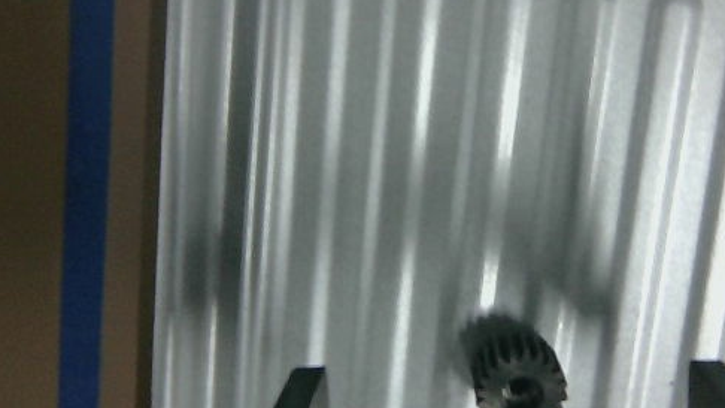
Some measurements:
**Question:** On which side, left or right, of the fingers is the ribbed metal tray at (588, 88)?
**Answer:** Right.

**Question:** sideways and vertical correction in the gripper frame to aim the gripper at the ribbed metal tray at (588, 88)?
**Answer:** 0.8 in to the right; 2.7 in up.

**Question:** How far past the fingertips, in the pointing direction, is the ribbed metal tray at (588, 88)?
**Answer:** 0.4 in.

